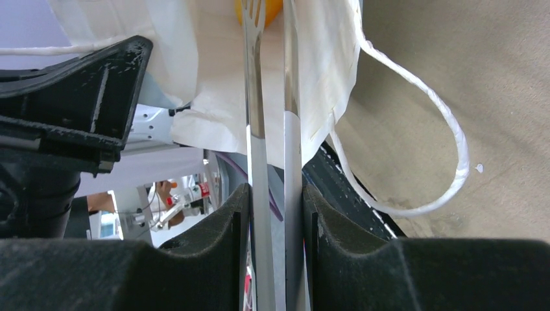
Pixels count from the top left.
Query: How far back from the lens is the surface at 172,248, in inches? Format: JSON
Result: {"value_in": 2.5}
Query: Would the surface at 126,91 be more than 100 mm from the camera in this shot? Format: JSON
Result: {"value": true}
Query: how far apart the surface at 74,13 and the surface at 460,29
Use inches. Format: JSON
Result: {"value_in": 9.9}
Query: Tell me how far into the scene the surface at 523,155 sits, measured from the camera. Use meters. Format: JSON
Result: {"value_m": 0.161}
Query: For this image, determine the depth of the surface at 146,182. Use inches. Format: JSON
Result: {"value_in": 43.3}
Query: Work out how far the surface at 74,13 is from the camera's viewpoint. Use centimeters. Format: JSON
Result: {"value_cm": 18.0}
